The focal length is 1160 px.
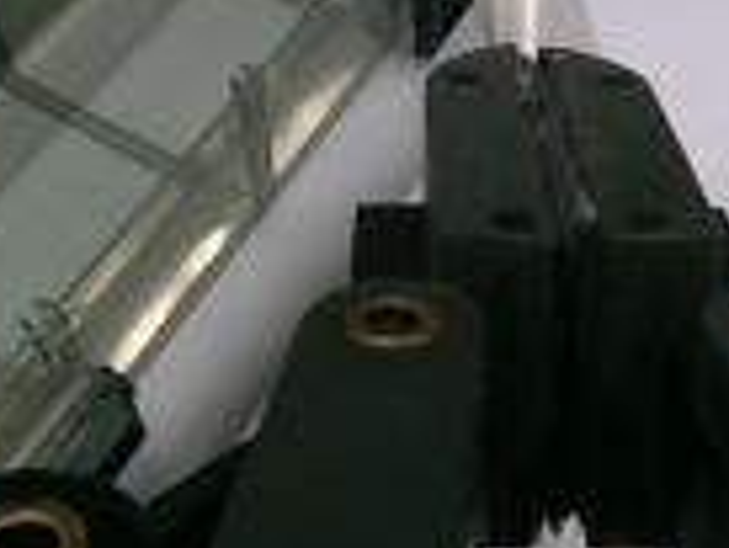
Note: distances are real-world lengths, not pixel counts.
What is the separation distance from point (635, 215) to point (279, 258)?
13.3 cm

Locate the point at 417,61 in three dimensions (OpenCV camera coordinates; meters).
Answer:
(0.011, -0.044, 0.235)

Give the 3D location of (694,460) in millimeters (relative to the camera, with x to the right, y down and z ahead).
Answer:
(23, 13, 80)

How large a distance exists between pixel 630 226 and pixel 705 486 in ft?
0.063

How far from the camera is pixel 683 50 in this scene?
23.7cm

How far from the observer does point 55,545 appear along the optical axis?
6.6 cm

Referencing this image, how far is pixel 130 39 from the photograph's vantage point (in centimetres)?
23.8

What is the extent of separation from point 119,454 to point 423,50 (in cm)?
9.8

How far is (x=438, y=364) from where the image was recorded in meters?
0.072

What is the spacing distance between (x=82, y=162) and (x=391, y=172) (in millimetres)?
59

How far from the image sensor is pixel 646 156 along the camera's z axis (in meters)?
0.095

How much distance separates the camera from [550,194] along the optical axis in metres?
0.093

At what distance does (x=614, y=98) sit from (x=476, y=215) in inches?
1.15

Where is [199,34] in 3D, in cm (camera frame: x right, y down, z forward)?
(-3.4, -5.0, 23.8)

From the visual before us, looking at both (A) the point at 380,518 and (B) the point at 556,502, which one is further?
(B) the point at 556,502

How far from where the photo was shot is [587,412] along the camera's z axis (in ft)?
0.278

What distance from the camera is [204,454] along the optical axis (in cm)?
19.5

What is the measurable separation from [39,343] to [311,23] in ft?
0.220

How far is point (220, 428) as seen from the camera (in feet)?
0.649
